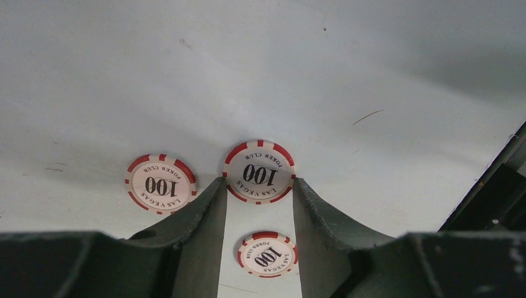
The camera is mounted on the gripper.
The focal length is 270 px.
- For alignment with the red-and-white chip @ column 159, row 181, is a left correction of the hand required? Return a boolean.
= True
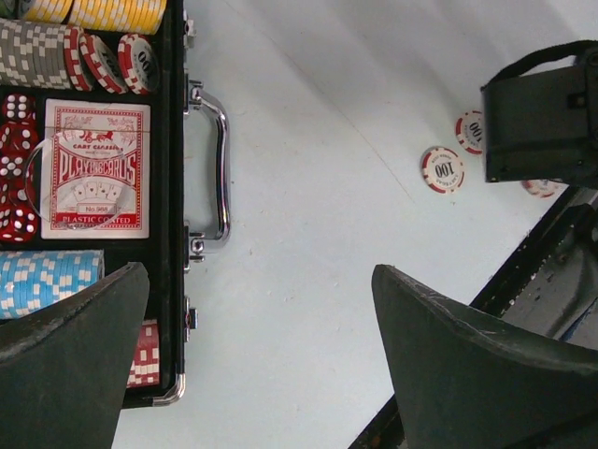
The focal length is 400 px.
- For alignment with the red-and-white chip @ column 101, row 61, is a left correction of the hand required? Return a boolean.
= True
